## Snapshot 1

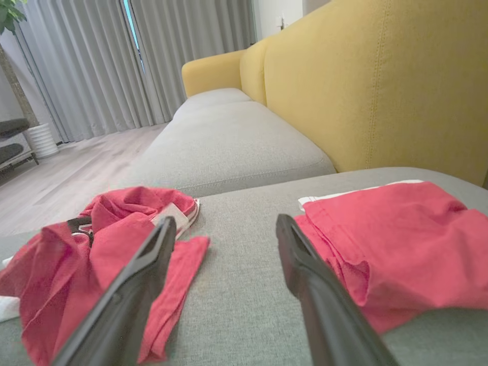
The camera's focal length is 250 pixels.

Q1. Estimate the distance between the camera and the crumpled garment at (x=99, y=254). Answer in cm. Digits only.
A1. 21.2

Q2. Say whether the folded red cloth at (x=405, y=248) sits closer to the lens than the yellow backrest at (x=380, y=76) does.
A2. yes

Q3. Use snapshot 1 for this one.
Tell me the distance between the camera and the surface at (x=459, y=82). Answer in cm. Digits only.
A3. 48.3

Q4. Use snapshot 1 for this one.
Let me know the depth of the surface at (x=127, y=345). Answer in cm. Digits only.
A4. 5.8

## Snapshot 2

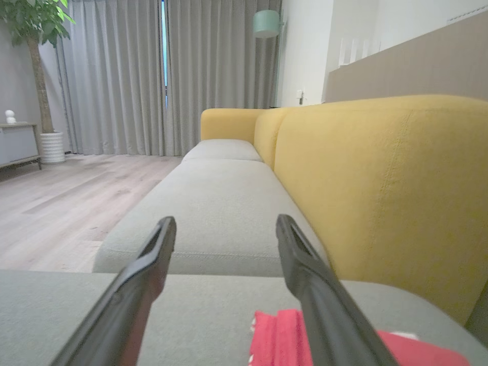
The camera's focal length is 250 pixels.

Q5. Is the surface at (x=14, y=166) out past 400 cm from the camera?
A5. no

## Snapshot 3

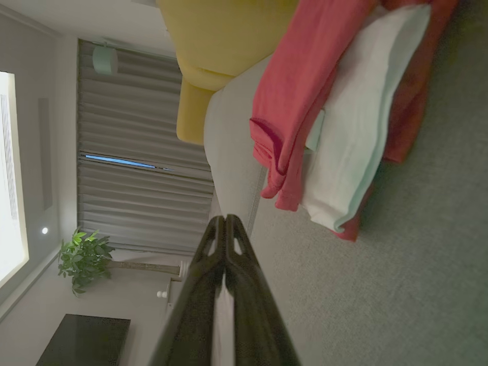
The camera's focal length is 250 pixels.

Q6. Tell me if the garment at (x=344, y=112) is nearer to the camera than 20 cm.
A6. yes

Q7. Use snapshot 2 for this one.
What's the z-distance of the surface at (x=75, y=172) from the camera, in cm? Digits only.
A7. 249.0

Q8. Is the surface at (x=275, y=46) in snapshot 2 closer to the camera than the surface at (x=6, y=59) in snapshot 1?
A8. no

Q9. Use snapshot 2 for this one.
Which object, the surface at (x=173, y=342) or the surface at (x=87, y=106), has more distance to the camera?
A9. surface at (x=87, y=106)

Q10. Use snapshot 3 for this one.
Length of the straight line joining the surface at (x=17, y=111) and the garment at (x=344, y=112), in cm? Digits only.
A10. 353.3

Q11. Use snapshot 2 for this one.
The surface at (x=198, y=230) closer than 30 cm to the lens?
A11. no

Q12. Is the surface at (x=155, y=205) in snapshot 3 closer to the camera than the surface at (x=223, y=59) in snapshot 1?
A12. no

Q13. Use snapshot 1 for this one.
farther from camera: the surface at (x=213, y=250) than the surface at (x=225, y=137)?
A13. no

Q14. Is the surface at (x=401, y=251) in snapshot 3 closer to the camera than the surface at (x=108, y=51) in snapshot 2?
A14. yes

